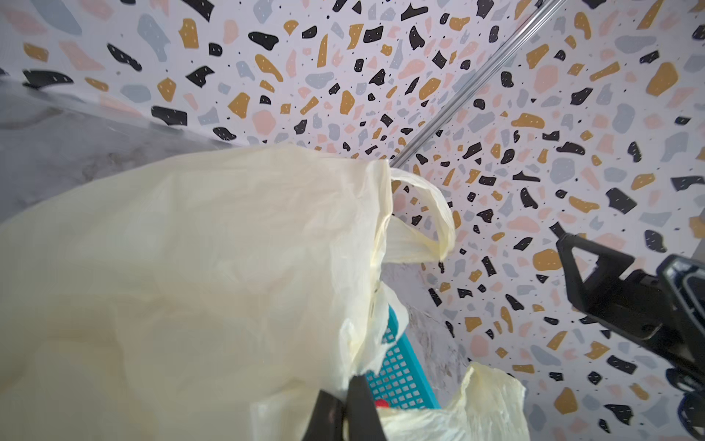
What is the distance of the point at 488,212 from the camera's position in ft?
2.413

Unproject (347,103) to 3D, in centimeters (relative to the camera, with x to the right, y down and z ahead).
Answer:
(-0.2, -30.4, 61.7)

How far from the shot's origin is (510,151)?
700 millimetres

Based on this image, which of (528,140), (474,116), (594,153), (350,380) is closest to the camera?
(350,380)

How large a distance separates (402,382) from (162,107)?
62.3 cm

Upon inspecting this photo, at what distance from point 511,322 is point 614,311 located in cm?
53.3

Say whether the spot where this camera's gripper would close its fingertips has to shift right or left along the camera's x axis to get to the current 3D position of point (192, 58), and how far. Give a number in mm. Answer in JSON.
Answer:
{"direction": "left", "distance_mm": 261}

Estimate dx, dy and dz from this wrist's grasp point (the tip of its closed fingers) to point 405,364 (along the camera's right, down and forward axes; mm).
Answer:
(96, 154, 316)

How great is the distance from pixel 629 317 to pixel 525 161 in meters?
0.572

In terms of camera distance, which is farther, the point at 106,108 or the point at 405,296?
the point at 405,296

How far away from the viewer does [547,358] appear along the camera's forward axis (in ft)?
2.113

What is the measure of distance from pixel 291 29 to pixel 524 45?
2.082ft

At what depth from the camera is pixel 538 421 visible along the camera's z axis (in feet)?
2.140

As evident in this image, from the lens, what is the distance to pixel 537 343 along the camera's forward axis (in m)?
0.657

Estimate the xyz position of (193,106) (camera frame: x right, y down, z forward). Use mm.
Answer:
(-298, -228, 474)

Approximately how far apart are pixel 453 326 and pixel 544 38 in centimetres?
78.6

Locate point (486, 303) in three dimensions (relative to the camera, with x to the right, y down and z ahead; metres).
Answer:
(0.414, 0.198, 0.737)

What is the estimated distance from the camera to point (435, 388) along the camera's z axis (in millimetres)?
562

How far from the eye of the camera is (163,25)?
1.201 ft

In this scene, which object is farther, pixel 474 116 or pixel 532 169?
pixel 474 116

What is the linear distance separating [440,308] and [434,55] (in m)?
0.686

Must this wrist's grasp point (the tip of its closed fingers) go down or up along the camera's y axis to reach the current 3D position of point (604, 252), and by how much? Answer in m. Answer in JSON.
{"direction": "up", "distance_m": 0.033}

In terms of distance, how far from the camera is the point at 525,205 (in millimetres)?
681

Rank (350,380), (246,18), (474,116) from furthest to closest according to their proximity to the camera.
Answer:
(474,116), (246,18), (350,380)

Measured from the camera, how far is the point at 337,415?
7.2 cm

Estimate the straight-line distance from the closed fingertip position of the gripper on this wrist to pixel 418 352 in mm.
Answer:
563

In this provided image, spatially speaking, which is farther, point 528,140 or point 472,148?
point 472,148
